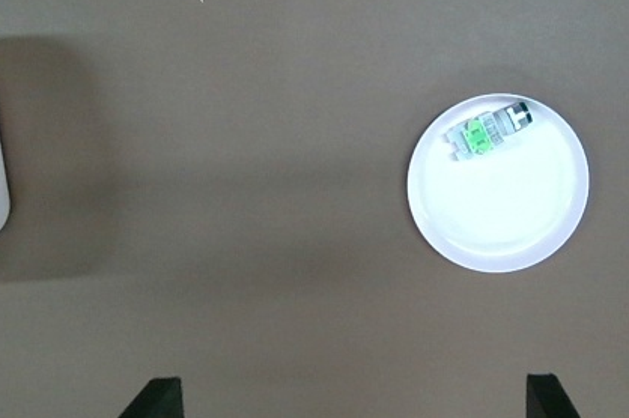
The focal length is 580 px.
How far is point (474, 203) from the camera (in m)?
0.61
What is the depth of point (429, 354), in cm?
63.8
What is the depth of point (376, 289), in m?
0.63
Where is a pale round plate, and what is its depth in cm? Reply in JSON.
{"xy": [498, 211], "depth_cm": 61.1}
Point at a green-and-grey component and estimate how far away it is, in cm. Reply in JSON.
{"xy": [485, 131], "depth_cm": 57.0}
